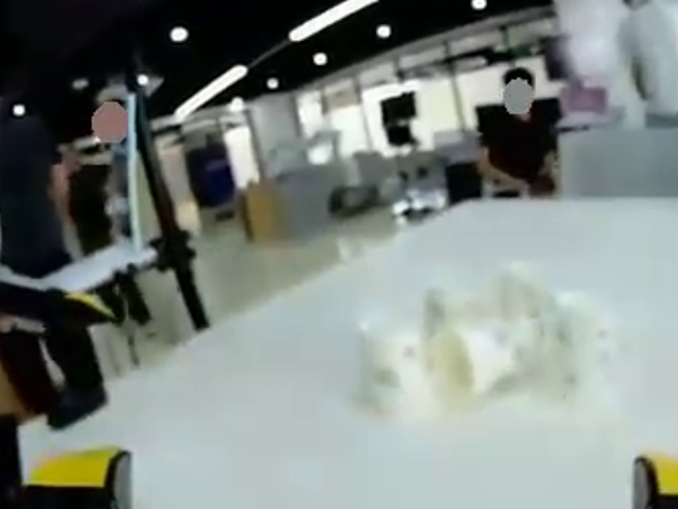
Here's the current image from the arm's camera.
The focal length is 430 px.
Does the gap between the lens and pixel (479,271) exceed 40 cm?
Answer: yep
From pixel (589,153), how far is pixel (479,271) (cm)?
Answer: 57.6 cm
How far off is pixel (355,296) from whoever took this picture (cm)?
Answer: 68.8 cm
